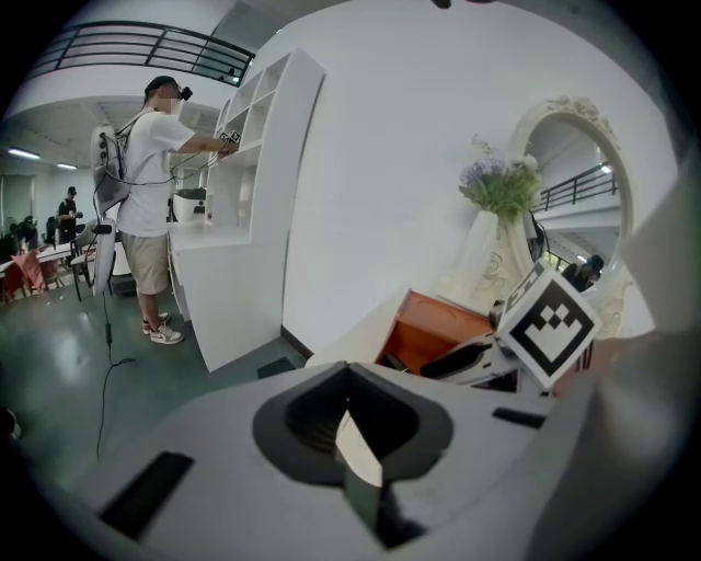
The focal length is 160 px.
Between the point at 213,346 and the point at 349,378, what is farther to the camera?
the point at 213,346

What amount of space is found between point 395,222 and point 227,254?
2.470 ft

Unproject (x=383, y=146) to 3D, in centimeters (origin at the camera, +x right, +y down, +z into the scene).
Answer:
(14.0, -53.2, 53.7)

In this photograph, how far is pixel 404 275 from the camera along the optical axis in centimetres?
59.5

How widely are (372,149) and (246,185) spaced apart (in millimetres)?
1086

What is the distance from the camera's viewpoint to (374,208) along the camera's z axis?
618 millimetres

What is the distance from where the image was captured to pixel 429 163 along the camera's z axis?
18.23 inches

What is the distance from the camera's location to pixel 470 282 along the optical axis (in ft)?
1.119

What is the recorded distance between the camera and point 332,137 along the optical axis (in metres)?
0.658

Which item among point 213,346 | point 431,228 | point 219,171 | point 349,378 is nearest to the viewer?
point 349,378

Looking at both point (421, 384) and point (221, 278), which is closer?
point (421, 384)

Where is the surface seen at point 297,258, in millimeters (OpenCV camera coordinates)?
(-298, -137, 938)

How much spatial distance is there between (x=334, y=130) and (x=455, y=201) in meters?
0.661

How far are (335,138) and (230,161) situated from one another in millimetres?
839

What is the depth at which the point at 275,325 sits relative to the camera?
3.675ft

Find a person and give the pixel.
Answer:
(148, 198)

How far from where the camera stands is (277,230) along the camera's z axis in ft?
2.844

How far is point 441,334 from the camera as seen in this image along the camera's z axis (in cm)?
22.6
